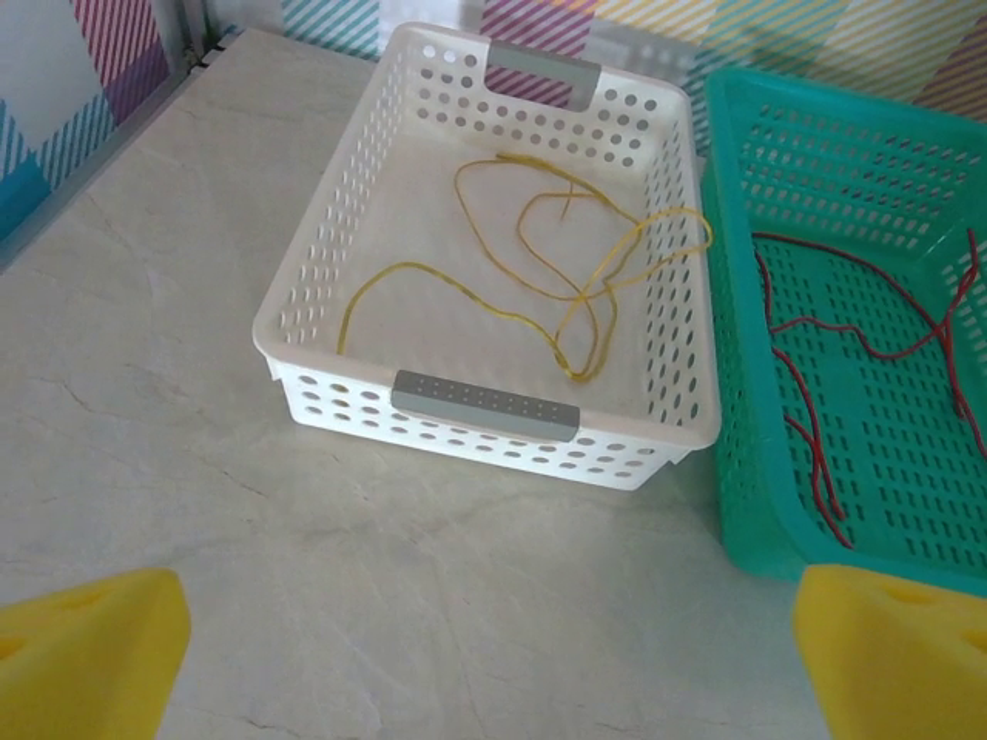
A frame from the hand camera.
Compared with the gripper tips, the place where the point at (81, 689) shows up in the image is lower.
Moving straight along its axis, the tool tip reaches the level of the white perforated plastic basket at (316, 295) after 24.8cm.
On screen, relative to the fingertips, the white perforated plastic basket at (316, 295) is higher.
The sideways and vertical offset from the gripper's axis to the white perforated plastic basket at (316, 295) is 9.2cm left and 3.5cm down.
